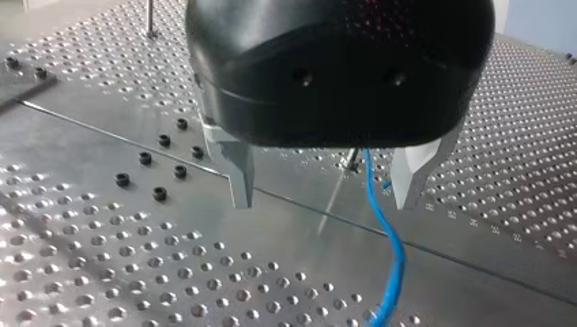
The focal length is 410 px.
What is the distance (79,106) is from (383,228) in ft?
0.930

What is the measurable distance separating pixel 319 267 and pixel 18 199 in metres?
0.207

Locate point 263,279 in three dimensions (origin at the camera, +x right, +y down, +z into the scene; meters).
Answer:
(-0.019, 0.070, 0.270)

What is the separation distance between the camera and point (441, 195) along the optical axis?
388 mm

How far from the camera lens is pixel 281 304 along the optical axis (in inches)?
10.18

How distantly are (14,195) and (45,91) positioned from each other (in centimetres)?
13.3

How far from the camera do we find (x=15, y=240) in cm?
25.2

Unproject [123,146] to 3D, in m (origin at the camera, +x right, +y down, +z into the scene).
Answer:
(-0.139, -0.022, 0.341)

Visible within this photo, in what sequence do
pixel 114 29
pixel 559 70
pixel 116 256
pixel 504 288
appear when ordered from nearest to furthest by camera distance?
pixel 116 256 → pixel 504 288 → pixel 114 29 → pixel 559 70

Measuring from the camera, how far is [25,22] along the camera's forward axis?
0.465m

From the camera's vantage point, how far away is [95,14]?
520 mm

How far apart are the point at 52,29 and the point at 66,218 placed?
29.8 centimetres

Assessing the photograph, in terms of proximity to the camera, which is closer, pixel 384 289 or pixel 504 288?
pixel 384 289

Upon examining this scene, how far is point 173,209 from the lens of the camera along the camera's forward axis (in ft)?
0.984

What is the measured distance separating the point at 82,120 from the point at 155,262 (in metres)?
0.165

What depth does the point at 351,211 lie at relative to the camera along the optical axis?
342 mm

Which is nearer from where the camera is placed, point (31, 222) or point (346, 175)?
point (31, 222)

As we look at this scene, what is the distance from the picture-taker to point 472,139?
0.487 meters

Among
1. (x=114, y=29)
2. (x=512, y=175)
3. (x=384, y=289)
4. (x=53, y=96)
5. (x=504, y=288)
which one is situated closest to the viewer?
(x=384, y=289)

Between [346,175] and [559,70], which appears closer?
[346,175]

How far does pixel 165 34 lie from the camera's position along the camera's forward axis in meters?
0.521

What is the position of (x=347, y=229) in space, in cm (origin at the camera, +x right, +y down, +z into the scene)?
(4.4, 4.5, 32.5)

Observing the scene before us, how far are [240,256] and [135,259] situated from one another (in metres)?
0.066
